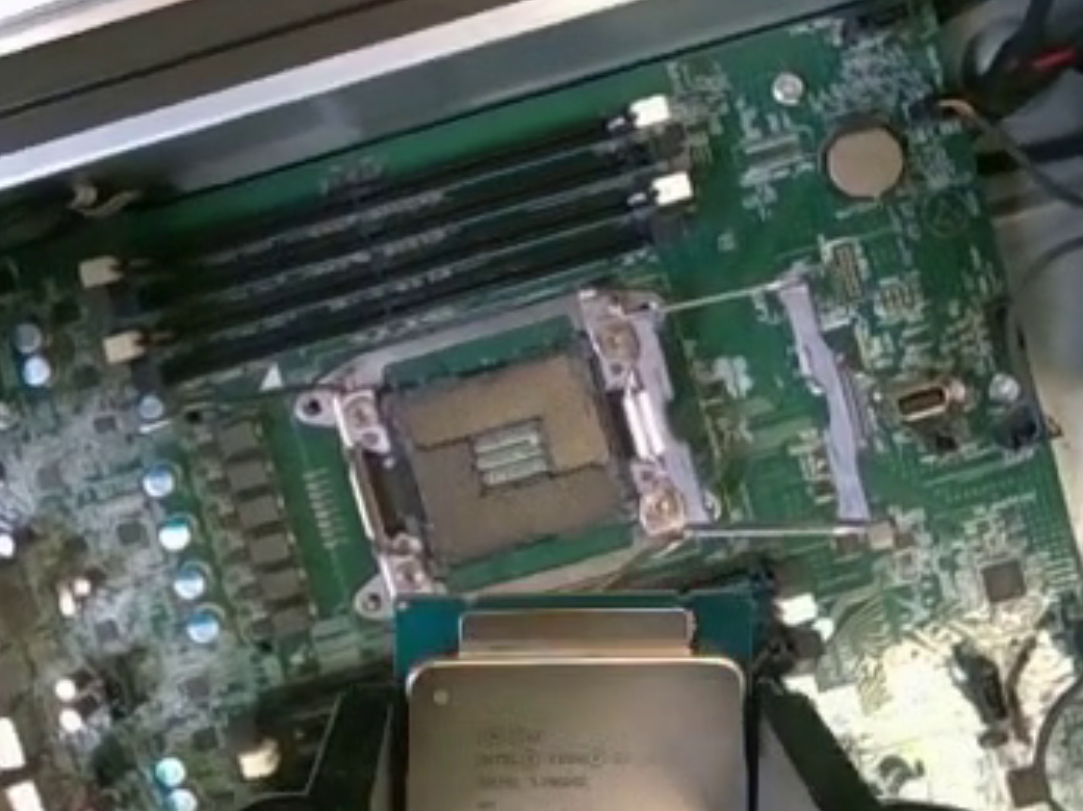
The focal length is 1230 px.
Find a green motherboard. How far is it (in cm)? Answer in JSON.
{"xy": [647, 325], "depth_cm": 32.2}
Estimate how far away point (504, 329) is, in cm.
33.2
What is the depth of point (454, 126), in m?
0.33
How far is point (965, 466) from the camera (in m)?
0.34
